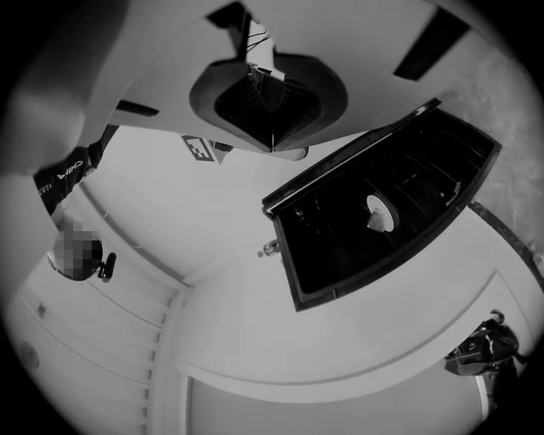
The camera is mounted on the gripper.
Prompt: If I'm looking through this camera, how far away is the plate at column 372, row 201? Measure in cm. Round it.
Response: 43

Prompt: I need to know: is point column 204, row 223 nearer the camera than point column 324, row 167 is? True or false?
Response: False.

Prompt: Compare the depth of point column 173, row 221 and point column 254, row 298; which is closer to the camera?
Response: point column 254, row 298

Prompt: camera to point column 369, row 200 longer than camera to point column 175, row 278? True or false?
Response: False.

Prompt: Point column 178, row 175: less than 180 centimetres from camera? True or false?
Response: True.

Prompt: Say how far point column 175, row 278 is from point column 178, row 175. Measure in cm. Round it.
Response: 156

